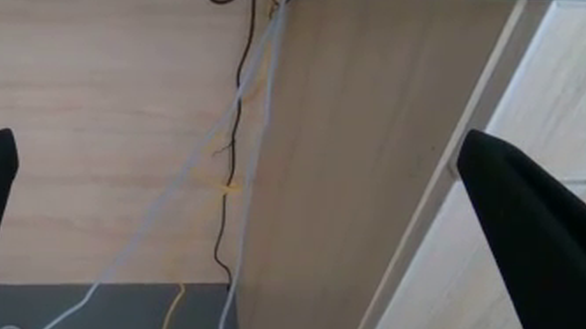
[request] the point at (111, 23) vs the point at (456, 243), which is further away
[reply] The point at (111, 23).
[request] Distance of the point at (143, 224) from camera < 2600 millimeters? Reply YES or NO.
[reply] YES.
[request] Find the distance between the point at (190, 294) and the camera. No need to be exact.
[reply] 1189 millimeters.
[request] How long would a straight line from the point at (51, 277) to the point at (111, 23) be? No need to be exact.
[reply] 615 millimeters.
